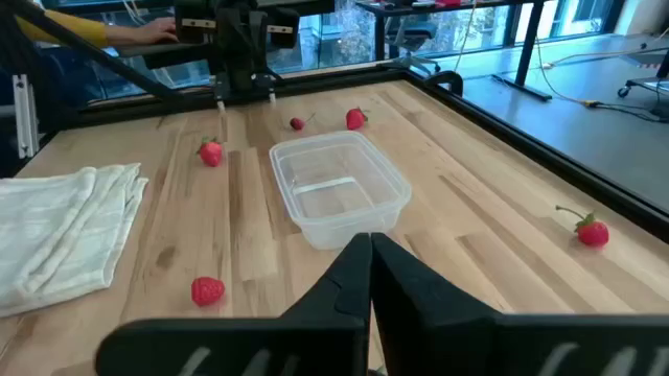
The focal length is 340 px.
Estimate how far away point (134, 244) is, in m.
0.369
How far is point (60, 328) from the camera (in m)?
0.284
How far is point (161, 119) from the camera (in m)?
0.676
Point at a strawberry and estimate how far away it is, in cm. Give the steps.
Location: (207, 287)
Edge pixels: (208, 277), (208, 304)
Size in the image = 304 - 277 = 27 px
Physical size: about 2.3 cm
Depth = focal length * physical size / size in the image = 340 * 2.3 / 27 = 29.0 cm
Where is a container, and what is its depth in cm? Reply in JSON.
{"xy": [345, 188], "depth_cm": 43.7}
